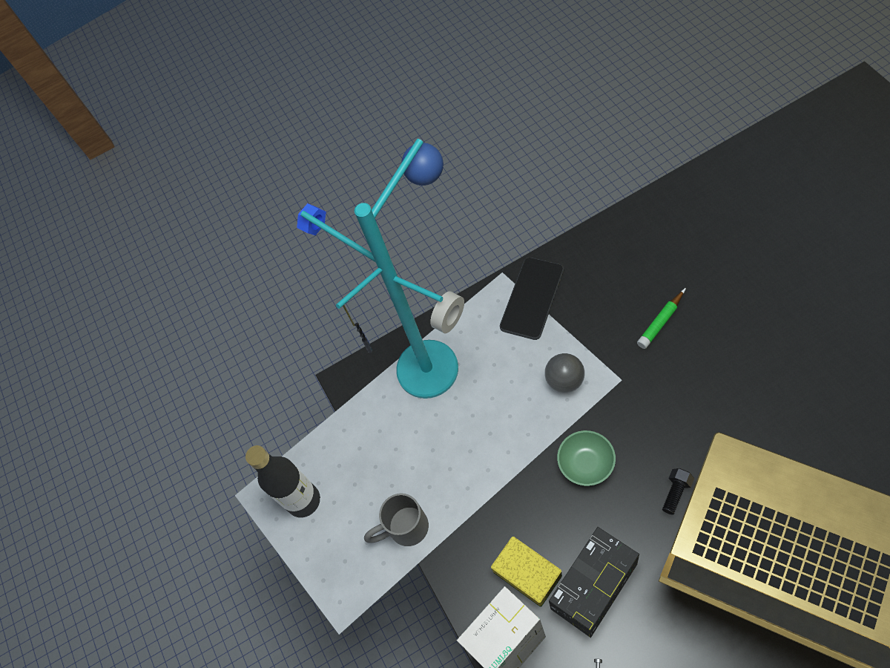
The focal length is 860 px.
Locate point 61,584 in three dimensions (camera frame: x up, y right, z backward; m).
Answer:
(-0.617, -0.945, -2.119)

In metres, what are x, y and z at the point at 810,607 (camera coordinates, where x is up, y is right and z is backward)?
(-0.394, 0.527, -1.241)

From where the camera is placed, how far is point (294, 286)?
2.412 metres

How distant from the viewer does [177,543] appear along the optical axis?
6.960 feet

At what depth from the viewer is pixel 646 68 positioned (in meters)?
2.573

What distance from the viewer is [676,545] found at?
1.309 meters

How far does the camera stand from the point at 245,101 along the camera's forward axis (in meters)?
2.762

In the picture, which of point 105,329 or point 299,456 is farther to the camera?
point 105,329

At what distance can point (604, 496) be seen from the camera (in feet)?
4.498

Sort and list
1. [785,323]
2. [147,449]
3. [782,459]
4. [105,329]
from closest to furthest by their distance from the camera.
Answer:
1. [782,459]
2. [785,323]
3. [147,449]
4. [105,329]

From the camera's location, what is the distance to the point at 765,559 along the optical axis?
1279 millimetres

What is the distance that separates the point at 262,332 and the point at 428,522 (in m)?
1.122

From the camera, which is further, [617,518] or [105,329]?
[105,329]

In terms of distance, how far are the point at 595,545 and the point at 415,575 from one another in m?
0.828

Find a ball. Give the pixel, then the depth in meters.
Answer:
(564,372), 1.407 meters

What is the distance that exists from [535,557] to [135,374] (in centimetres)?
146.3

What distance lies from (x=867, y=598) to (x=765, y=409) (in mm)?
315

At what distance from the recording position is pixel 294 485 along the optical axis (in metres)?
1.325
